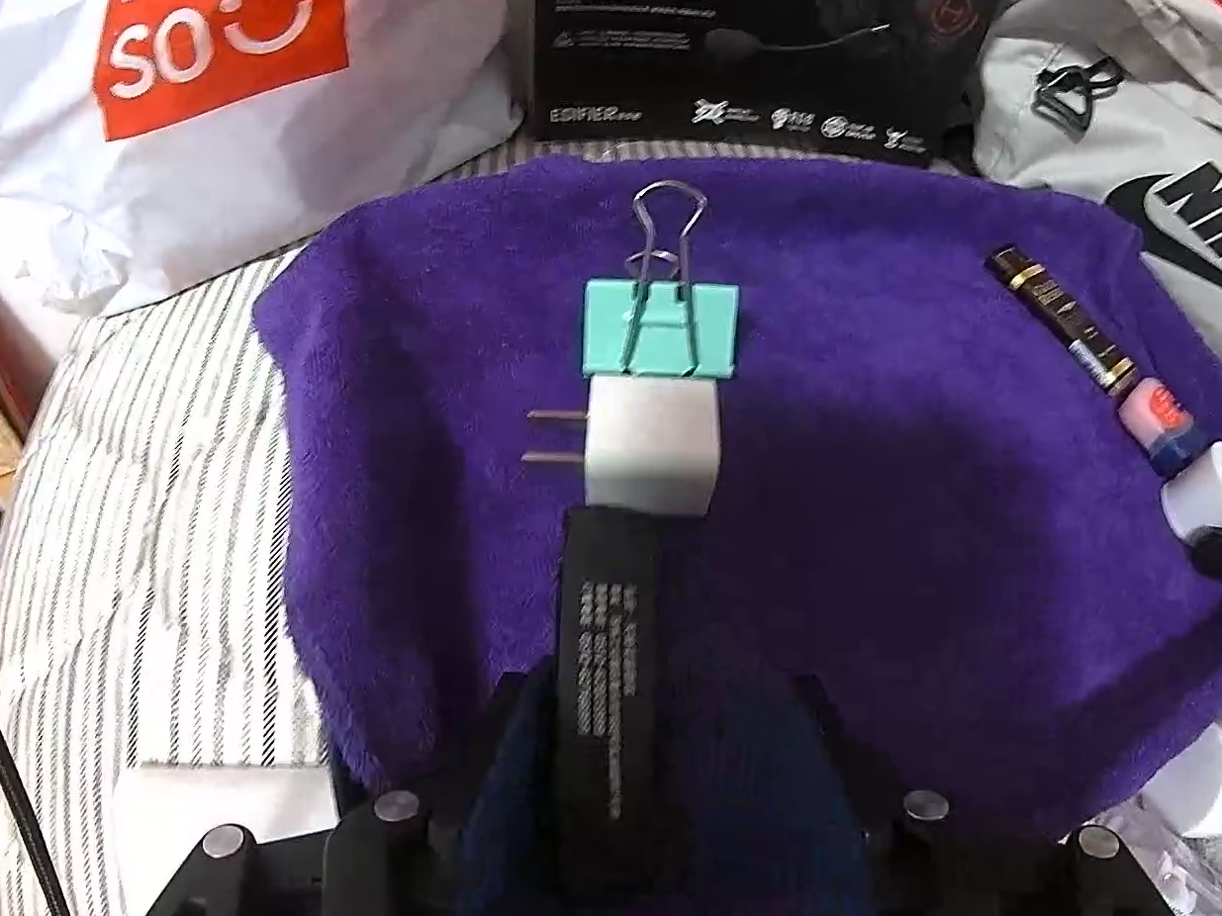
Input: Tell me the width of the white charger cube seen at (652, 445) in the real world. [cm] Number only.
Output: 2.9
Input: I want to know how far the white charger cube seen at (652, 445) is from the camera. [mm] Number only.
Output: 128
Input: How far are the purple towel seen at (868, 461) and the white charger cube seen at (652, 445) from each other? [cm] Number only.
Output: 7.0
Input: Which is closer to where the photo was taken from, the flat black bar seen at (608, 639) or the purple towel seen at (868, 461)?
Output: flat black bar
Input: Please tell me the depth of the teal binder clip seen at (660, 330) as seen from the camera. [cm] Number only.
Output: 16.0
